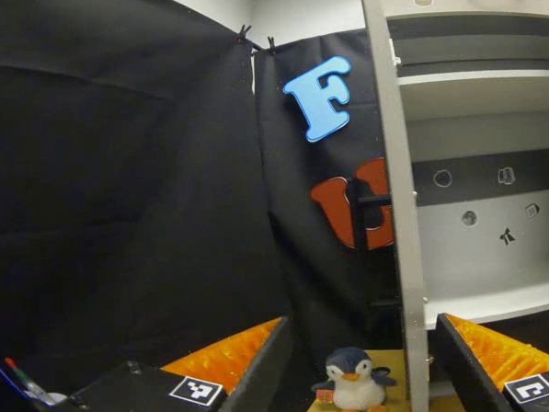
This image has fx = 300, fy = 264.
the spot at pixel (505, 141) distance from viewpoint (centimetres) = 51
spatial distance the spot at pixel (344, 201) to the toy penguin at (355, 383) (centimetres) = 68
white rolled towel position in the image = not found
